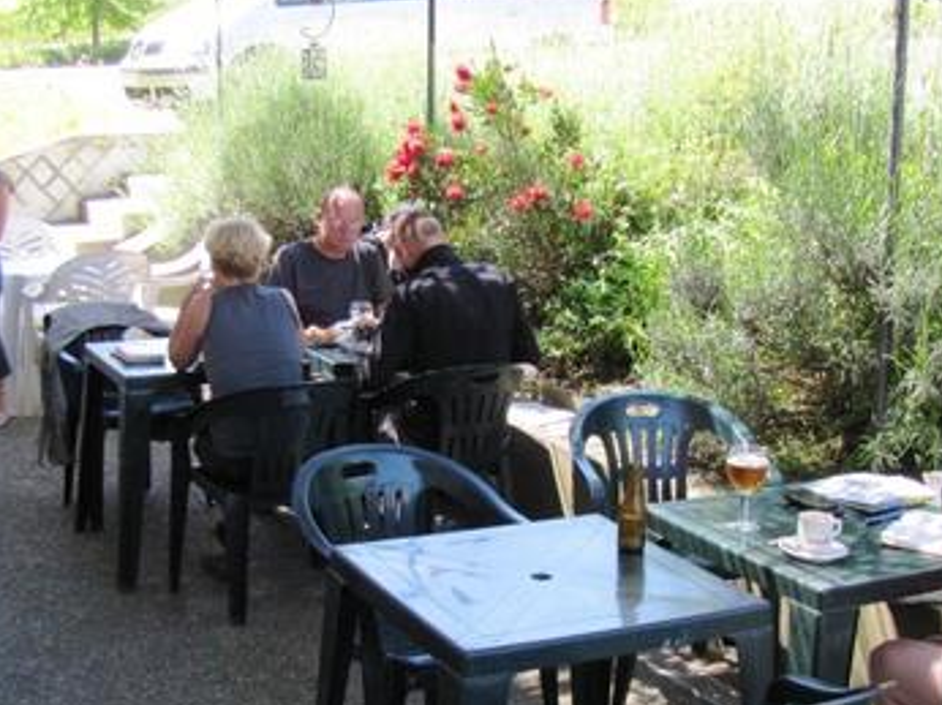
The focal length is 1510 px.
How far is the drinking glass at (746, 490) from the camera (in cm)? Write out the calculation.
Edge pixels: (738, 446), (757, 529)
Actual size ≈ 20.4 cm
Apparent size = √((757 - 738)² + (529 - 446)²) = 85 px
Depth = focal length · actual size / apparent size = 1510 · 20.4 / 85 = 362.4 cm
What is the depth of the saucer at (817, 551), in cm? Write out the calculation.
Edge pixels: (775, 545), (849, 553)
Actual size ≈ 17.6 cm
Apparent size = √((849 - 775)² + (553 - 545)²) = 74 px
Depth = focal length · actual size / apparent size = 1510 · 17.6 / 74 = 359.1 cm
